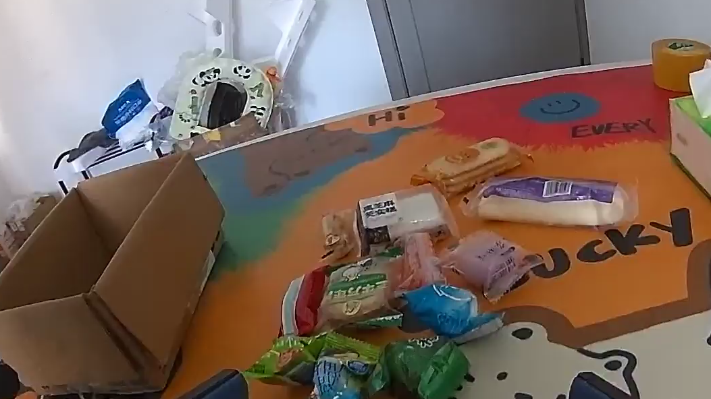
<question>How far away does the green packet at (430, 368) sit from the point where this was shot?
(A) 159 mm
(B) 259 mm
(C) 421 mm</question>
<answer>B</answer>
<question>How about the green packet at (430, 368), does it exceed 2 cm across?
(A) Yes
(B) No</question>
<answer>A</answer>
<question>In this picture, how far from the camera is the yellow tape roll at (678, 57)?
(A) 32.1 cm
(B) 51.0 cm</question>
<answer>B</answer>
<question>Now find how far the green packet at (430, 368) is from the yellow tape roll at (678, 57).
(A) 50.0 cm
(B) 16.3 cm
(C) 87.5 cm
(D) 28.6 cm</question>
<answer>A</answer>
